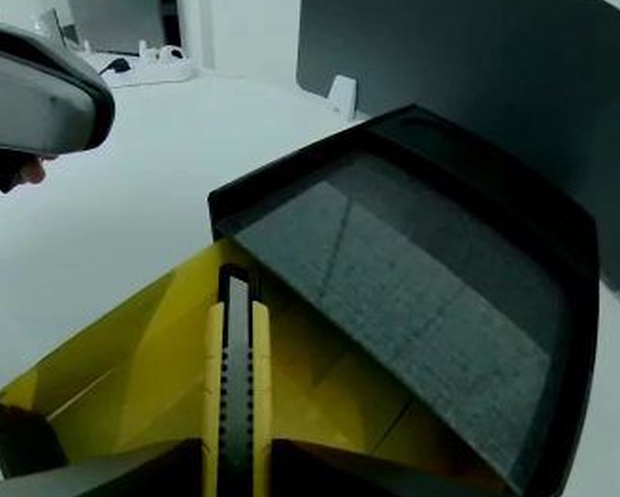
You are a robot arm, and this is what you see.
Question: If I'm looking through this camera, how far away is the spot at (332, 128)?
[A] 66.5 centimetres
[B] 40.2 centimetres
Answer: [B] 40.2 centimetres

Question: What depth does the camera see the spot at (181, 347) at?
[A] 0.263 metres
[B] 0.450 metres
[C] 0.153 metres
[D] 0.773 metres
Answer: [C] 0.153 metres

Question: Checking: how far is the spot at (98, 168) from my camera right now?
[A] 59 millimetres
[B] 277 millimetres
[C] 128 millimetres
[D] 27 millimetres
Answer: [B] 277 millimetres

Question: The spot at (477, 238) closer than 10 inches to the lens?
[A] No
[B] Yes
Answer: [B] Yes

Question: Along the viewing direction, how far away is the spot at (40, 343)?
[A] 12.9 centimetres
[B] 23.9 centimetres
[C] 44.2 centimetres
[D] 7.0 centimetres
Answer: [A] 12.9 centimetres

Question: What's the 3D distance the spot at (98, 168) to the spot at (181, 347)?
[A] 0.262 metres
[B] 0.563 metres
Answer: [A] 0.262 metres

